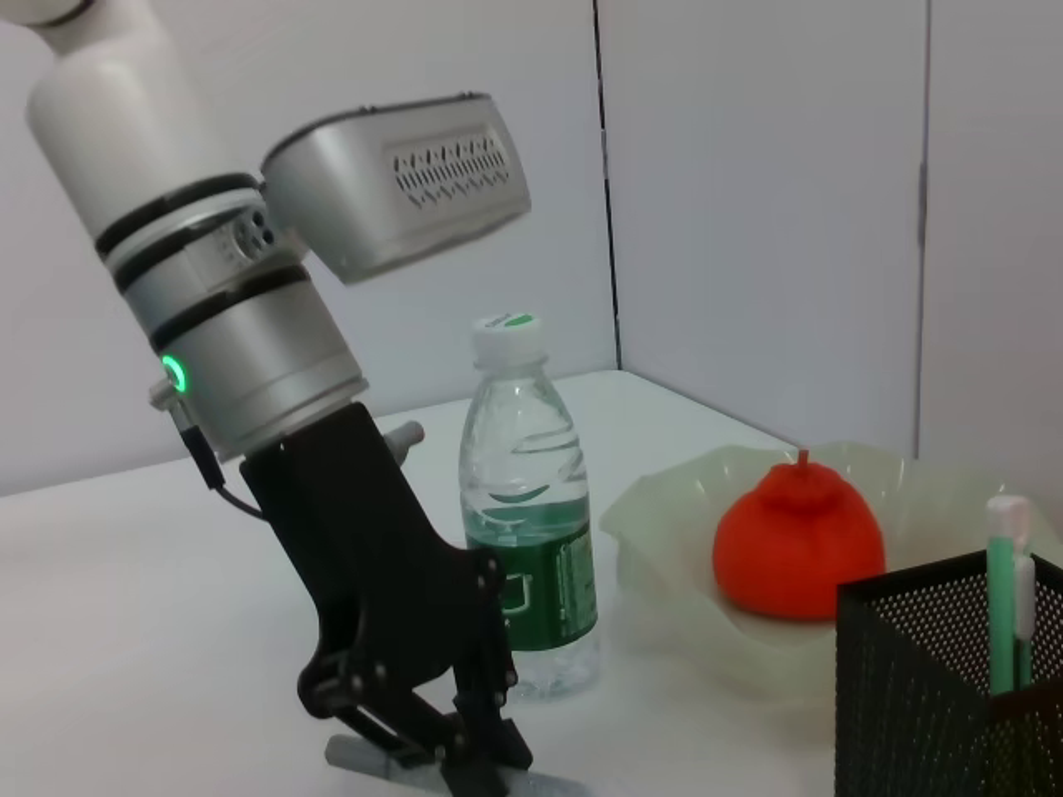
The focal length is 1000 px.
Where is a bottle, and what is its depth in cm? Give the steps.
Position in the image: (525, 505)
Edge pixels: (504, 316), (547, 699)
Span in pixels = sqrt((547 - 504)^2 + (699 - 316)^2) = 385 px
Actual span: about 17.9 cm
Depth = focal length * actual span / span in pixels = 1000 * 17.9 / 385 = 46.5 cm
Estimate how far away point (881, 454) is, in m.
0.583
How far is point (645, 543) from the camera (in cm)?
52.0
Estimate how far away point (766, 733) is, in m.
0.436
